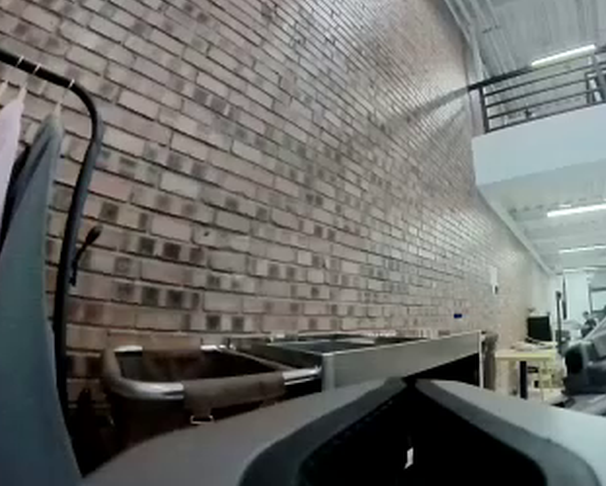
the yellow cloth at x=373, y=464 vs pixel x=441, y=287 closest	Yellow cloth not visible
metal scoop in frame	No
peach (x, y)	No peach visible
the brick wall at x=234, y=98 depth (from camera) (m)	0.99
